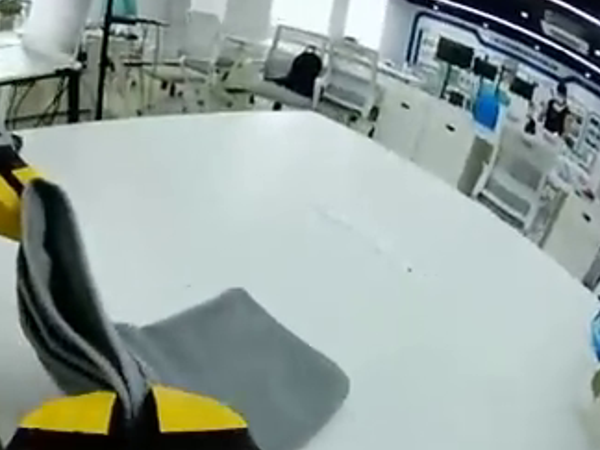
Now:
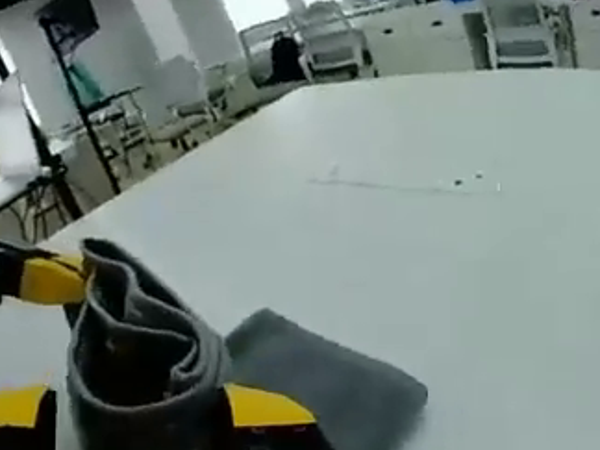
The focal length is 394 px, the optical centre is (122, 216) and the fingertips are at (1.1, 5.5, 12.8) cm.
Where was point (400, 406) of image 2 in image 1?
[330, 390]
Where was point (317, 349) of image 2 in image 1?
[273, 329]
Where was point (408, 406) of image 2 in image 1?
[335, 392]
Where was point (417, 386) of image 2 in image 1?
[344, 377]
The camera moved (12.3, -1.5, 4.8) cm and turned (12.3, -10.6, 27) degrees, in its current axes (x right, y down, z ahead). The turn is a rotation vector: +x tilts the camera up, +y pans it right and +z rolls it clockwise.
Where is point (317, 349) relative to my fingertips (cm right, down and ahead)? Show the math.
In image 1: (273, 329)
Lens distortion: significant, but it mostly cancels in the depth
Without the rotation = (273, 329) rotated by (-12.3, 10.6, -27) degrees = (442, 324)
Parallax in x = 442 - 317 = 125 px
Pixels from centre = 442 - 122 = 320 px
Depth = (focal length * move right - pixels from centre * move ahead) / parallax = (394 * 12.3 - 320 * 4.8) / 125 = (4846.2 - 1536) / 125 = 3310.2 / 125 = 26.5 cm
Right of the camera ≈ 15.1 cm
Down from the camera ≈ 10.3 cm
From the fingertips = (right, down, depth) - fingertips = (15.1, 10.3, 26.5) - (1.1, 5.5, 12.8) = (14.0, 4.8, 13.7) cm
Between the fingers? no
